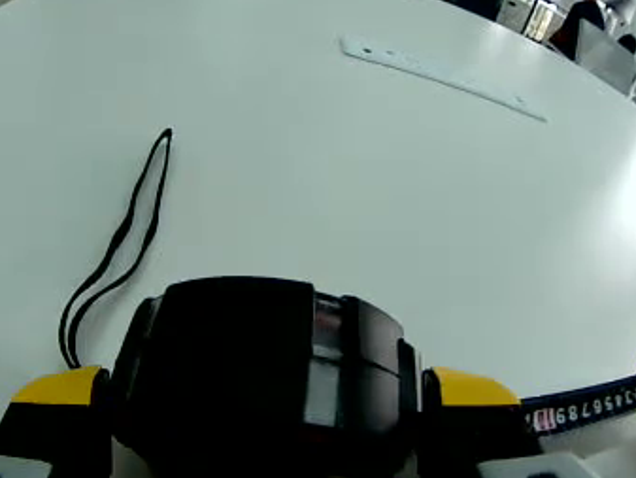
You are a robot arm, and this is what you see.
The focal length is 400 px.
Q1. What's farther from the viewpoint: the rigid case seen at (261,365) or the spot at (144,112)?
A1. the spot at (144,112)

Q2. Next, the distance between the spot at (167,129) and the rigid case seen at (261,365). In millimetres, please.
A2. 198 millimetres

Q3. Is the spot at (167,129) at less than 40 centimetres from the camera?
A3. yep

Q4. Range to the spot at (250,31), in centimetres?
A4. 39.2 centimetres

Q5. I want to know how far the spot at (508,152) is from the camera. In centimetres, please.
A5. 36.3 centimetres

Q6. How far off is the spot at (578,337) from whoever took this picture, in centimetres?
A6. 22.3 centimetres

